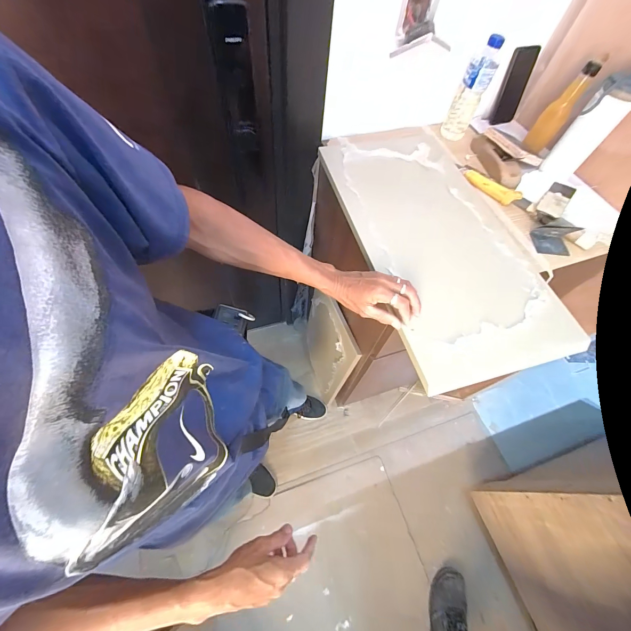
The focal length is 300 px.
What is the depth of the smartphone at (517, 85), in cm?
87.3
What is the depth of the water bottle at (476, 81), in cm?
77.9
